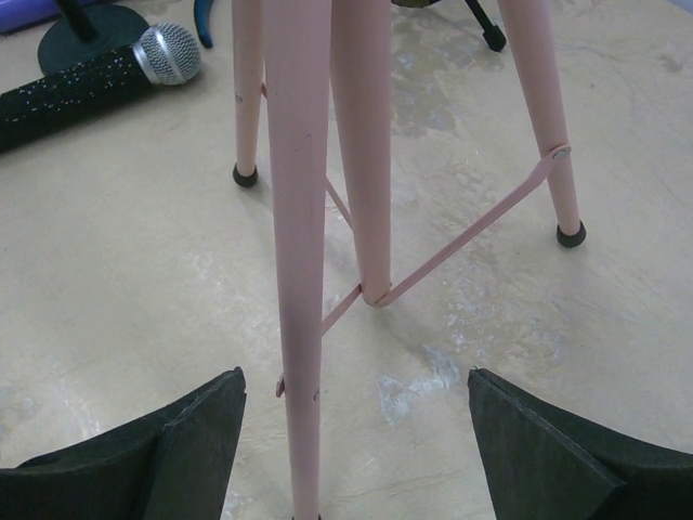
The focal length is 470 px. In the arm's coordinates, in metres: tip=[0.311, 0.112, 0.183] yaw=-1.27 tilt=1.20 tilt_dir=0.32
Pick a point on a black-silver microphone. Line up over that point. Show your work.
Black-silver microphone: pixel (5, 121)
Where the gripper would land: (372, 442)
Error right in the picture ≈ -0.300 m
Error up in the picture ≈ 0.251 m
Picture right, in the arm's axes = (cos(yaw), sin(yaw)) = (cos(-1.27), sin(-1.27)) = (0.296, -0.955)
Picture up, in the arm's axes = (-sin(yaw), cos(yaw)) = (0.955, 0.296)
Move = error right × picture right + error up × picture up = -0.300 × (0.296, -0.955) + 0.251 × (0.955, 0.296) = (0.151, 0.361) m
New position = tip + move = (0.311, 0.112) + (0.151, 0.361) = (0.462, 0.473) m
Length of the move = √(0.151² + 0.361²) = 0.391 m
Lined up before the move (within 0.02 m)? 0.391 ≥ 0.02, so no
